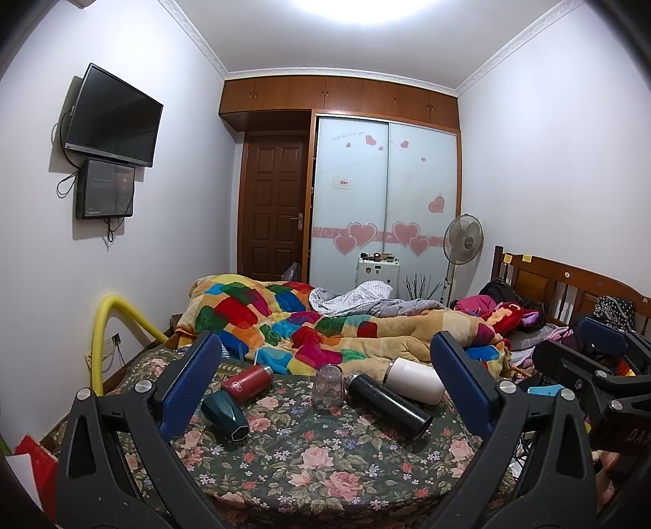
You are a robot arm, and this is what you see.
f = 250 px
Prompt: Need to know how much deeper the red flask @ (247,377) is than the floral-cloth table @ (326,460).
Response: 15.1 centimeters

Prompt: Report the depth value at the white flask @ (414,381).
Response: 47.5 centimeters

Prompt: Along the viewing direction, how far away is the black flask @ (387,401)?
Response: 42.9 centimeters

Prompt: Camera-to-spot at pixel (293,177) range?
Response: 289.2 centimeters

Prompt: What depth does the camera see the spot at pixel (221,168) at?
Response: 250.4 centimeters

